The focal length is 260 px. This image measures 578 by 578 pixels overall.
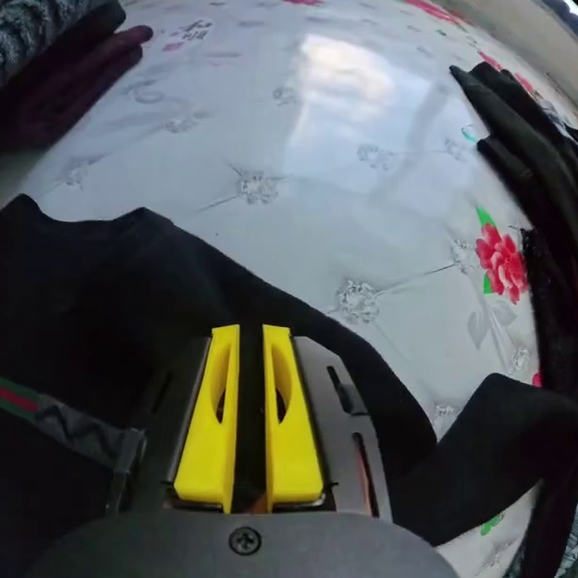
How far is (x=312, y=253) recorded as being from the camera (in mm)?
265

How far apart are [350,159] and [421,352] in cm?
23.1

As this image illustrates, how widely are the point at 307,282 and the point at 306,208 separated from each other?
0.082 metres

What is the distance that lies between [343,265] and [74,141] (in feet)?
1.437

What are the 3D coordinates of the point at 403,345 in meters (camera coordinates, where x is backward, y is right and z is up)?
(-0.249, 0.114, -0.052)

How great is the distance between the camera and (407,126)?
34.6 centimetres

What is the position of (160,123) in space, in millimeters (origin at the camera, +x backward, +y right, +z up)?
(-308, -164, 240)

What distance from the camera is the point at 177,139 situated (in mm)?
300

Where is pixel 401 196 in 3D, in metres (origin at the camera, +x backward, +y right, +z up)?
(-0.301, 0.135, 0.111)

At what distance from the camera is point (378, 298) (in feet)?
0.851

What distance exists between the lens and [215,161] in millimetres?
291

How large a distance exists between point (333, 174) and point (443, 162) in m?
0.181

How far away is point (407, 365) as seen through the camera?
9.60 inches

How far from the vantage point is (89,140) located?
0.973ft

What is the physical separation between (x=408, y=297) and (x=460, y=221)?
14.3cm

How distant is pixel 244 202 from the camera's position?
27.6 centimetres

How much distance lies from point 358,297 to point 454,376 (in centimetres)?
13.6

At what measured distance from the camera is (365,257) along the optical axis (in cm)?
27.0
